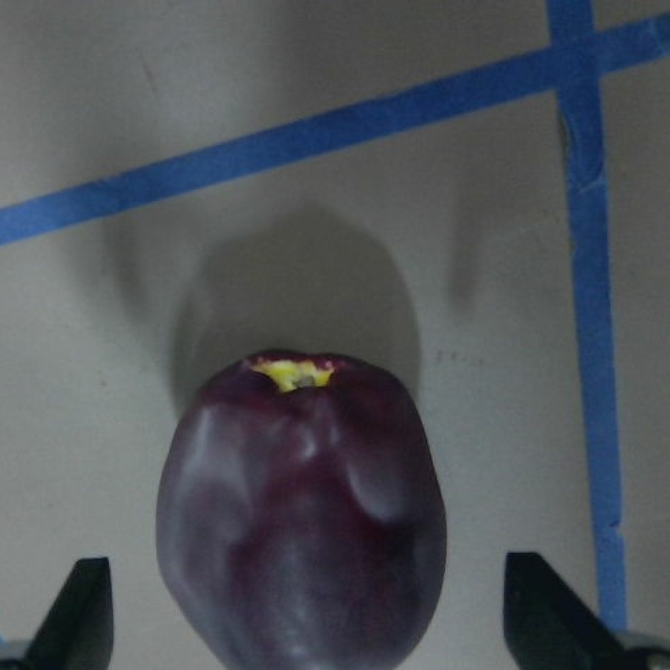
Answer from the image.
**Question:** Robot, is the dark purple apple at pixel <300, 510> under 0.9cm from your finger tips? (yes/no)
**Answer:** no

